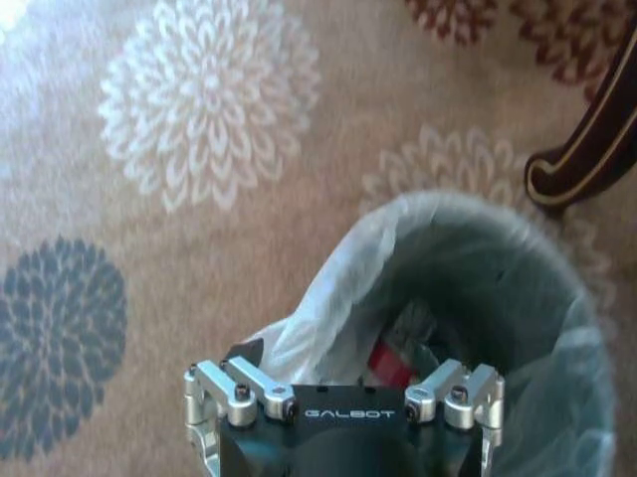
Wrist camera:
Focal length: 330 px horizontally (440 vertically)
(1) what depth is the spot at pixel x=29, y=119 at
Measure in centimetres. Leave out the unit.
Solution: 61.7
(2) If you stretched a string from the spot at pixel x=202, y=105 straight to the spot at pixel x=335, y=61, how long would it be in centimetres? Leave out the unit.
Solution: 28.2
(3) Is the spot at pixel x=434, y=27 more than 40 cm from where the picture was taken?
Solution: yes
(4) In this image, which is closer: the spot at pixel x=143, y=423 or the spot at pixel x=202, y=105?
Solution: spot at pixel x=143, y=423
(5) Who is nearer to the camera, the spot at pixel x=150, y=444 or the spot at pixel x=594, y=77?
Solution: spot at pixel x=150, y=444
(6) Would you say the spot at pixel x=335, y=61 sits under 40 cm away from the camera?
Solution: no
